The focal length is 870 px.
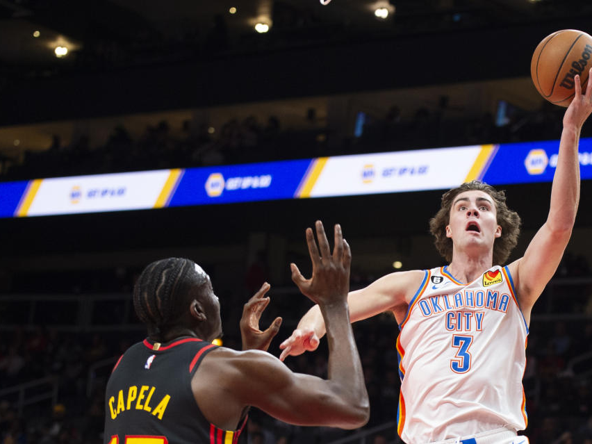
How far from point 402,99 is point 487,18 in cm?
328

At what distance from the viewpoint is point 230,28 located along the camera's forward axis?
24.1m

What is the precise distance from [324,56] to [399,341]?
53.1 feet

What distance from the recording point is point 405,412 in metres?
4.09

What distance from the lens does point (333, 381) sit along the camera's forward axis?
108 inches

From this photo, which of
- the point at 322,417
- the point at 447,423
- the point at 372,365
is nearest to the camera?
the point at 322,417

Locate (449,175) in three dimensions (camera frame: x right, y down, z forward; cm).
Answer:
(259, -78, 1474)

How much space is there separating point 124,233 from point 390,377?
10018 millimetres

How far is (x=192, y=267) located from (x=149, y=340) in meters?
0.30

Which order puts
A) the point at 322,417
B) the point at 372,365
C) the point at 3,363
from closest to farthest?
the point at 322,417
the point at 372,365
the point at 3,363

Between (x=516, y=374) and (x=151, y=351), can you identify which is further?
(x=516, y=374)

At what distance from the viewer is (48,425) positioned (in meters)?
15.5

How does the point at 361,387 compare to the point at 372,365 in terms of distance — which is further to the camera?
the point at 372,365

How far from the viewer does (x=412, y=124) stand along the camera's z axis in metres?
16.9

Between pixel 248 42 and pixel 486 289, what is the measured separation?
17704mm

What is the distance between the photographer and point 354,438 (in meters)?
12.5

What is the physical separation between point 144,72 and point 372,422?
12.0m

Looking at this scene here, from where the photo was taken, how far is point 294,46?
20.5 m

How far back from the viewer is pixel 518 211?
17.2 metres

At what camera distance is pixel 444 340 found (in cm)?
402

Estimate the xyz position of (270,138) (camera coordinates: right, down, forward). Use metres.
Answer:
(-0.51, -1.68, 17.61)

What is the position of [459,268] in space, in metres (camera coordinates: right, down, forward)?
(0.80, 0.23, 4.27)
